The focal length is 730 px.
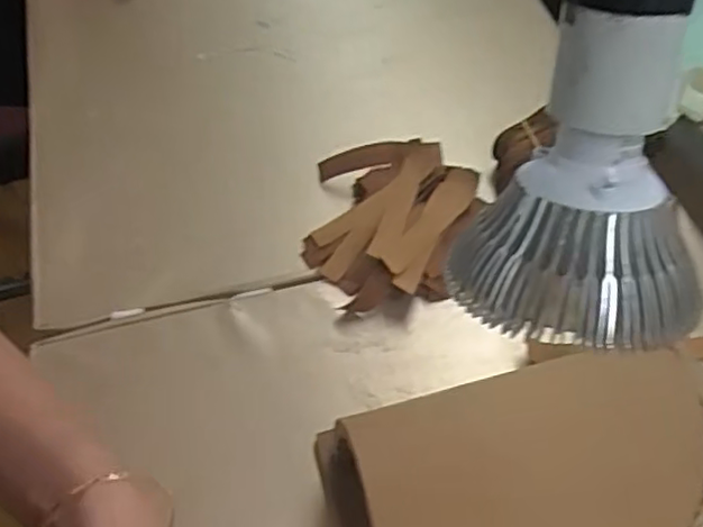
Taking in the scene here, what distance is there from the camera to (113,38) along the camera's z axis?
76.5 cm

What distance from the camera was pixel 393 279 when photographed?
52.6 cm

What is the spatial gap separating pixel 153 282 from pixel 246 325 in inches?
3.62

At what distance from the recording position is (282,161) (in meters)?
0.649

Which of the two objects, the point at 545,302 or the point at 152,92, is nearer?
the point at 545,302

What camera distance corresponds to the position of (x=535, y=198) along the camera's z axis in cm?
23.3

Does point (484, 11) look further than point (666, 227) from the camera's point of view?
Yes

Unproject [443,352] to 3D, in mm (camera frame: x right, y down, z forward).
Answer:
(67, 64, 514)

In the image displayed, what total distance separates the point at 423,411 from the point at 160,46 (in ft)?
1.646

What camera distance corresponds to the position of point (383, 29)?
740 mm

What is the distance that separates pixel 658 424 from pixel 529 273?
0.658ft

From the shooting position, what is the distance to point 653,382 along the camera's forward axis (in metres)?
0.382

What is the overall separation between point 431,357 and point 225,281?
0.172 metres

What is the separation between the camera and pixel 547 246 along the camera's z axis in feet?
0.746

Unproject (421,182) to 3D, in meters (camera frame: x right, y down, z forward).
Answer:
(0.056, -0.061, 0.568)

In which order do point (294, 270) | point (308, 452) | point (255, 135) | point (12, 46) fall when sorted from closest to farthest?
point (308, 452), point (294, 270), point (255, 135), point (12, 46)

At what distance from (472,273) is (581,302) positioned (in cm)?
3.9

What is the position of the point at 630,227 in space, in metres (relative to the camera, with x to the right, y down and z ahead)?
(0.087, -0.011, 0.220)

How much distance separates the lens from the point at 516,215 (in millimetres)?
237

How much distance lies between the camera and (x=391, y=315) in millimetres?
541

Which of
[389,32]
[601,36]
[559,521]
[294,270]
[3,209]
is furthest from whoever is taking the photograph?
[3,209]

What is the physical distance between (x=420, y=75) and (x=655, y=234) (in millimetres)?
501

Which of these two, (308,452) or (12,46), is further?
(12,46)
